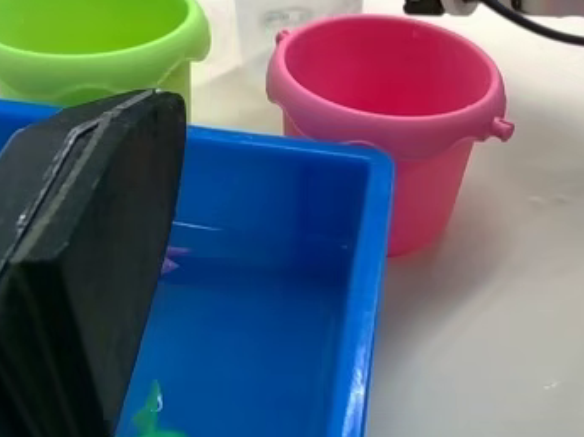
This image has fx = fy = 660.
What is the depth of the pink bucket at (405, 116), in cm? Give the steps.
Actual span ≈ 11.6 cm
Endpoints: (324, 20), (461, 182)
Span in the image = √((461 − 324)² + (182 − 20)²) = 212 px
Depth = focal length × actual span ÷ span in the image = 660 × 11.6 ÷ 212 = 36.1 cm
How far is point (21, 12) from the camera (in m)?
0.359
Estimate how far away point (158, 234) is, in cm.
8.4
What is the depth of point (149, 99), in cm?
8.5
